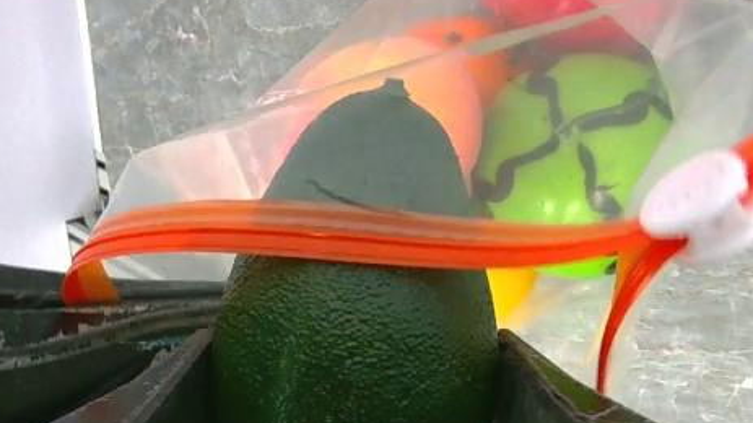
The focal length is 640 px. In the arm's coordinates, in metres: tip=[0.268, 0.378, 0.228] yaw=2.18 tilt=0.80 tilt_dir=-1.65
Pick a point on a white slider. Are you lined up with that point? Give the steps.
White slider: at (695, 205)
Spot straight below the gripper: (356, 337)
Offset right in the image ≈ 0.061 m
Offset up in the image ≈ 0.039 m
Image right, in the arm's axes = (cos(yaw), sin(yaw)) = (cos(2.18), sin(2.18)) = (-0.572, 0.820)
Image up, in the arm's axes = (-sin(yaw), cos(yaw)) = (-0.820, -0.572)
Move = offset right × image right + offset up × image up = 0.061 × (-0.572, 0.820) + 0.039 × (-0.820, -0.572) = (-0.067, 0.028) m
Target = tip + move = (0.268, 0.378) + (-0.067, 0.028) = (0.201, 0.406) m
Length of the move = √((-0.067)² + 0.028²) = 0.073 m
Lined up (within 0.02 m)? 0.073 ≥ 0.02, so no
